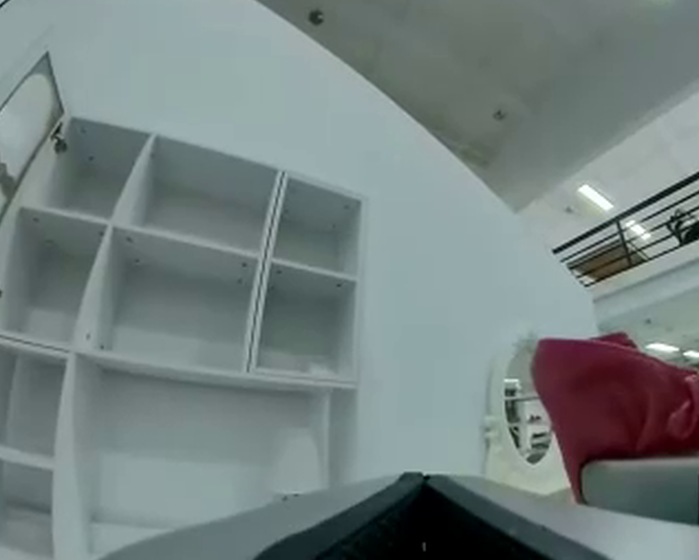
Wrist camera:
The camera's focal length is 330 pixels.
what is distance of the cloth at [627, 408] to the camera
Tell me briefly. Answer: From where the picture was taken, the cloth at [627, 408] is about 115 millimeters away.
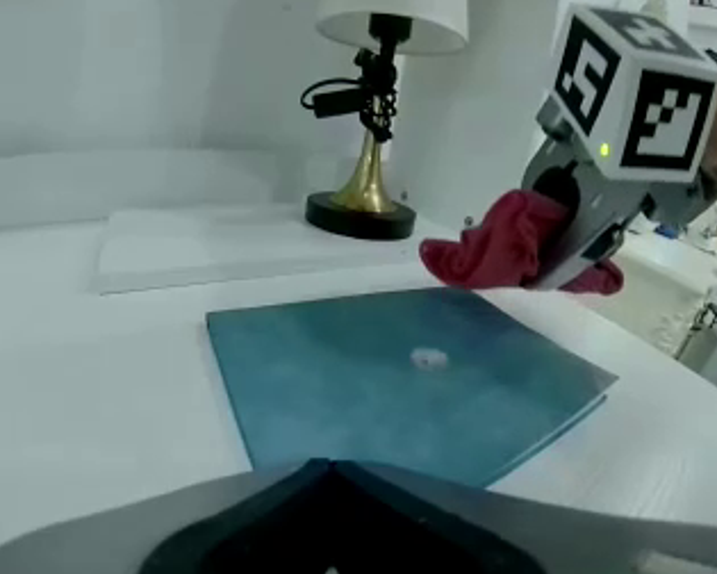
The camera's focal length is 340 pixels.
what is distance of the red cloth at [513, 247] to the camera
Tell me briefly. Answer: From where the picture was taken, the red cloth at [513, 247] is about 234 millimeters away.
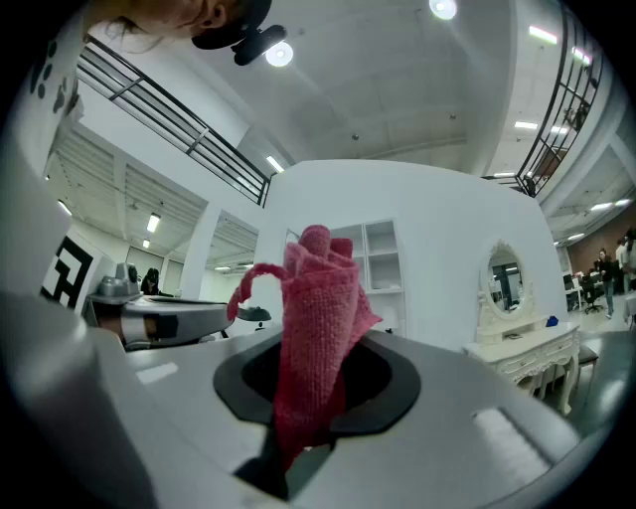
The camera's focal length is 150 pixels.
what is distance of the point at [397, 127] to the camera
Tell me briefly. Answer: From where the picture was taken, the point at [397, 127] is about 3212 millimeters away.
